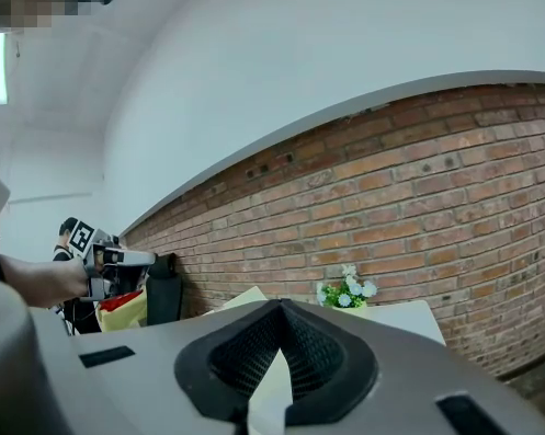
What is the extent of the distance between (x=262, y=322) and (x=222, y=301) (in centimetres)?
101.4

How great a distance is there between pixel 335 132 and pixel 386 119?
18.2 cm

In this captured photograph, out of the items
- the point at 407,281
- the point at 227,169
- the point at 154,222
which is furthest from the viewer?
the point at 154,222

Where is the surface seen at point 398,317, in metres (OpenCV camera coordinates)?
(0.409, 0.328, 0.410)

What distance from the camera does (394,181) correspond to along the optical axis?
1.492 feet

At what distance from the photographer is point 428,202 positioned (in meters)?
0.41

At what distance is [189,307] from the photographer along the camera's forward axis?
116.8 cm

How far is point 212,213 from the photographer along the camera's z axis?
0.87 m

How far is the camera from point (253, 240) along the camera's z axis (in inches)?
29.75

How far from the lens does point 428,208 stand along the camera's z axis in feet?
1.34

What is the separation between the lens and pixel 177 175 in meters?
0.76

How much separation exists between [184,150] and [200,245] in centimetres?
55.1

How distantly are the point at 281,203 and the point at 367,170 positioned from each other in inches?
13.53

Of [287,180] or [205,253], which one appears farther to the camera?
[205,253]

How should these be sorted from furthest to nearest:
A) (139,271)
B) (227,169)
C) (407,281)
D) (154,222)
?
(154,222)
(227,169)
(407,281)
(139,271)

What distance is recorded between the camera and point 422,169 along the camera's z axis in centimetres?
40.3

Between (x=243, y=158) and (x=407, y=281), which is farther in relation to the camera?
(x=243, y=158)

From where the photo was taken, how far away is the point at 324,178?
1.869 ft

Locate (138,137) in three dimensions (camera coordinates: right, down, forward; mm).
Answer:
(-997, -593, 986)

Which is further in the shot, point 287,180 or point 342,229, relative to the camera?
point 287,180

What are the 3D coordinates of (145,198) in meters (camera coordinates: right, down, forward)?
(-0.873, -0.129, 0.991)

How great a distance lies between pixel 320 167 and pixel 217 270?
769mm

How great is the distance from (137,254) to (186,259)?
893mm
